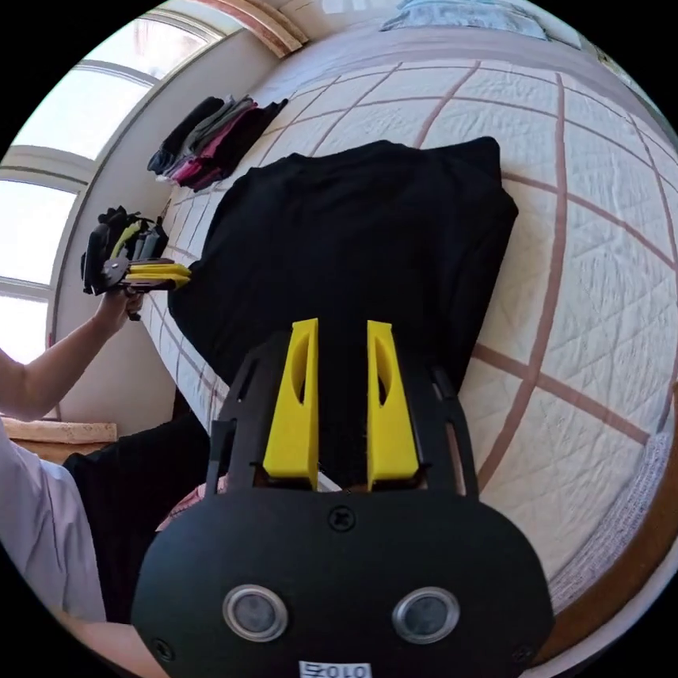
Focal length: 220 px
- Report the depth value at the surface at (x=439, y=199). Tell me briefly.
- 7 inches or so.
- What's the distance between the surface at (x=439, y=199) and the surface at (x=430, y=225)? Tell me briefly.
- Approximately 1 inch.
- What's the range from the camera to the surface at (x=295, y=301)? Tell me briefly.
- 9 inches, roughly.
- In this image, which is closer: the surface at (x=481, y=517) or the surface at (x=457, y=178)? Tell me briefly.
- Looks like the surface at (x=481, y=517).
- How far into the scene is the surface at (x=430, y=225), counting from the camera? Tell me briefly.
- Estimated at 7 inches.
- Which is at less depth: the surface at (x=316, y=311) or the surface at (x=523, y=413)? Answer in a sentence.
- That would be the surface at (x=523, y=413).
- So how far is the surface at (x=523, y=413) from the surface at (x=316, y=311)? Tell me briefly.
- Somewhere around 8 inches.
